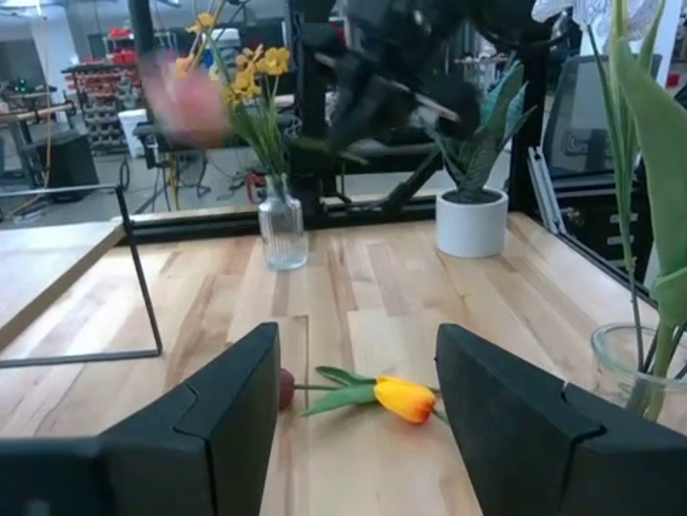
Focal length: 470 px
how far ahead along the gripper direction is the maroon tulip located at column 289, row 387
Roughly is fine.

In the gripper's forward direction, the gap from the tips to the maroon tulip located at column 289, row 387 measures 25 cm.

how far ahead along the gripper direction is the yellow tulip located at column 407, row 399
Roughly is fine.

In the gripper's forward direction, the gap from the tips to the yellow tulip located at column 407, row 399 measures 22 cm.

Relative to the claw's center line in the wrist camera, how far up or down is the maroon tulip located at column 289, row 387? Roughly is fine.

For the arm to point straight at the maroon tulip located at column 289, row 387, its up/down shift in the gripper's own frame is 19 cm down.

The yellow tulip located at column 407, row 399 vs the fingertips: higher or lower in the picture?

The yellow tulip located at column 407, row 399 is lower in the picture.

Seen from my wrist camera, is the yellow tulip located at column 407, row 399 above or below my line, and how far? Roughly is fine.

From the hand camera's perspective, the yellow tulip located at column 407, row 399 is offset from the gripper centerline by 18 cm down.

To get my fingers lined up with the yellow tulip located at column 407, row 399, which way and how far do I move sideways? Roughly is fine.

Seen from the wrist camera, the yellow tulip located at column 407, row 399 is offset from the fingertips by 6 cm right.

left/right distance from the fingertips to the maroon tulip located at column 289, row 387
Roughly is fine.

Laterally, the maroon tulip located at column 289, row 387 lies away from the gripper tips by 4 cm left.

